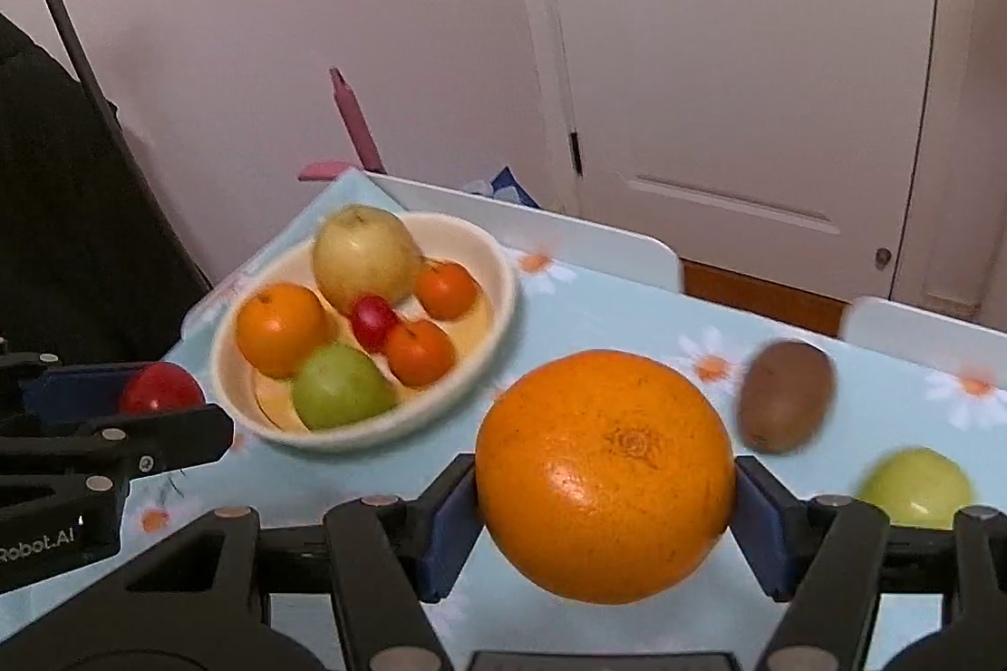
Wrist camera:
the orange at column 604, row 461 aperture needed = 4.9 cm.
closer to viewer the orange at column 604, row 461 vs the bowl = The orange.
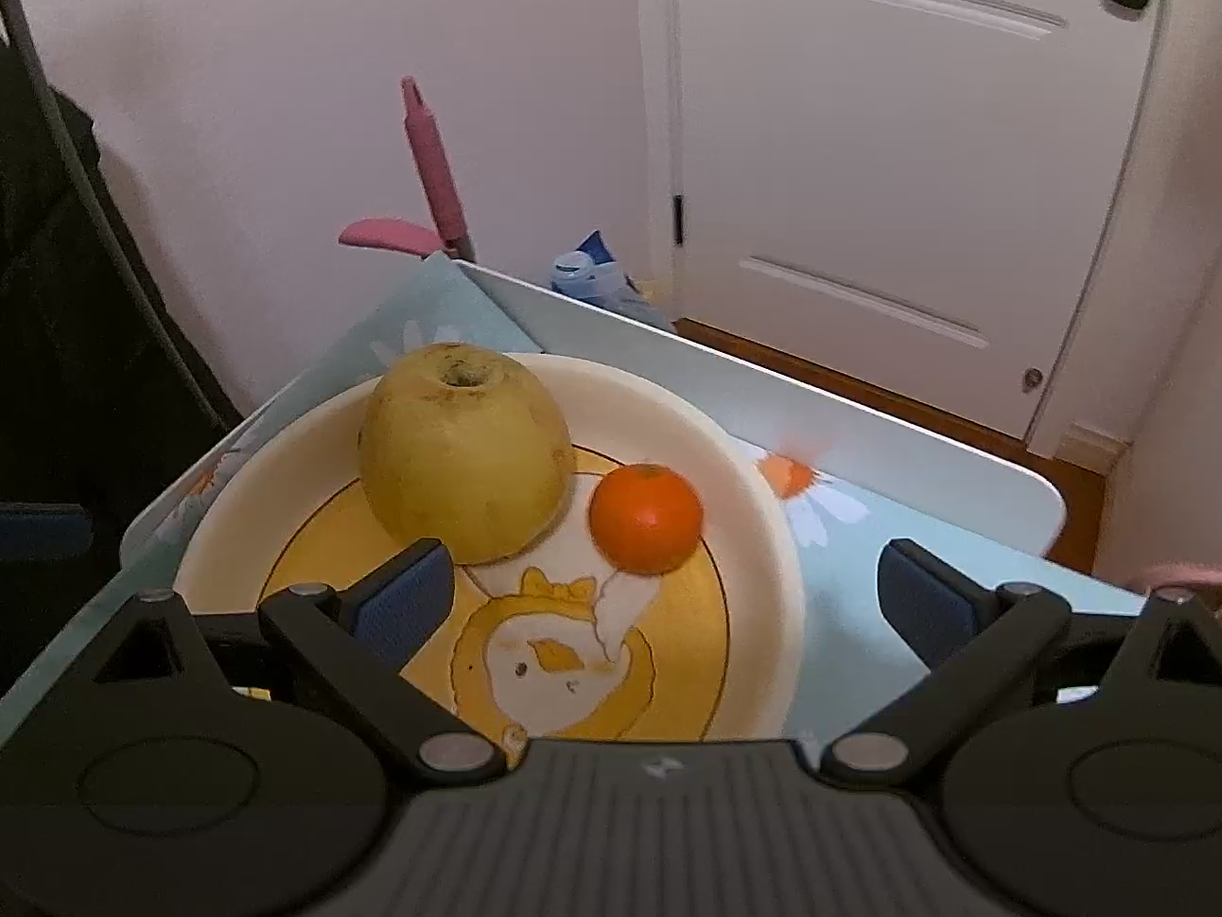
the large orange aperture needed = 3.6 cm.
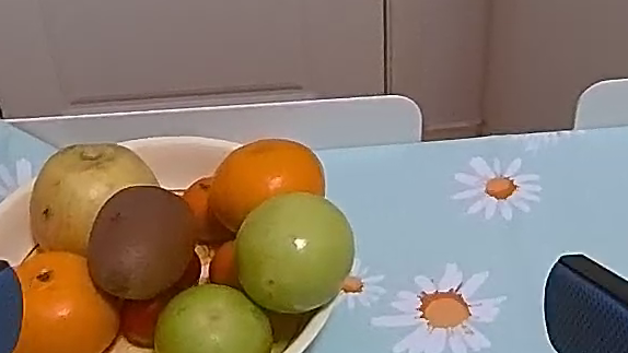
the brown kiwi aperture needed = 4.8 cm.
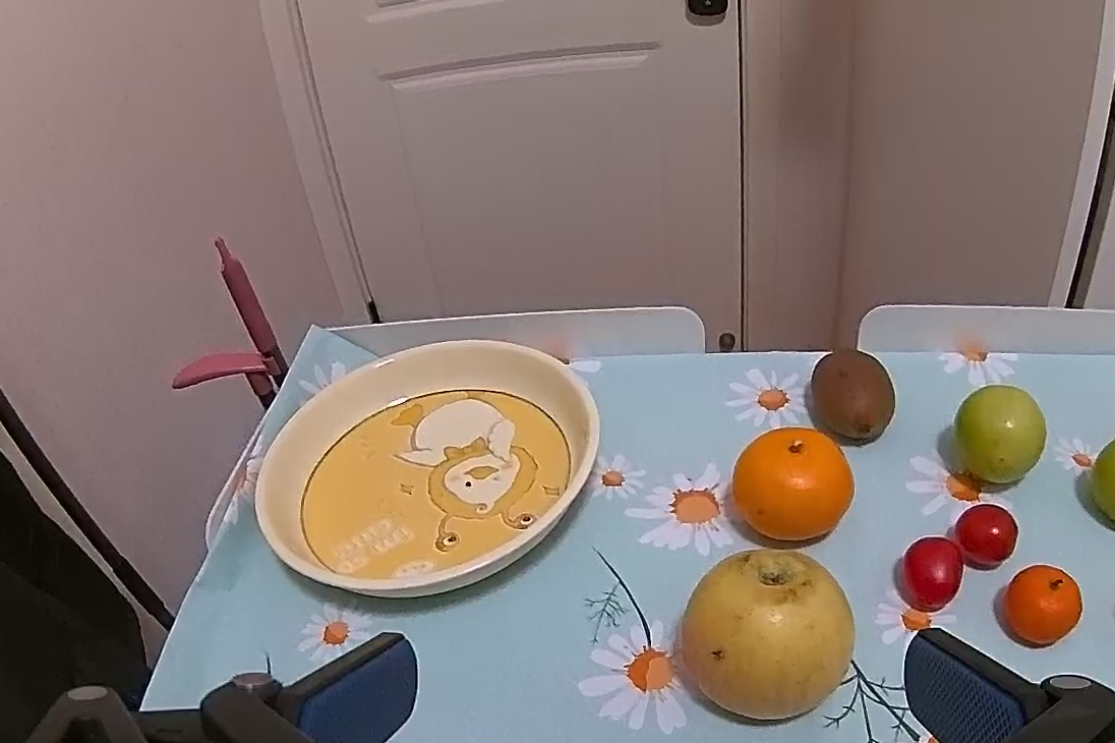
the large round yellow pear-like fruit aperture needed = 7.1 cm.
